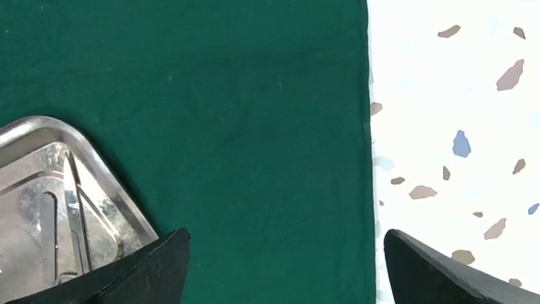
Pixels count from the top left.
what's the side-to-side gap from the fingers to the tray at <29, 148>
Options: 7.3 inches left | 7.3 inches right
7.3 inches left
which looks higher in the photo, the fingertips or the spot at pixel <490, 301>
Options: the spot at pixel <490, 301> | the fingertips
the fingertips
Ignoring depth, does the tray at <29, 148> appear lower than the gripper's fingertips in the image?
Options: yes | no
no
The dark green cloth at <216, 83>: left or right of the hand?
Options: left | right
left
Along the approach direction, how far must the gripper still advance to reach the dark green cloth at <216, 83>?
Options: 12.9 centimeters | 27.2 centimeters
12.9 centimeters
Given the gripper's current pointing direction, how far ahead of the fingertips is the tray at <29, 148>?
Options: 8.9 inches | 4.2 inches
4.2 inches
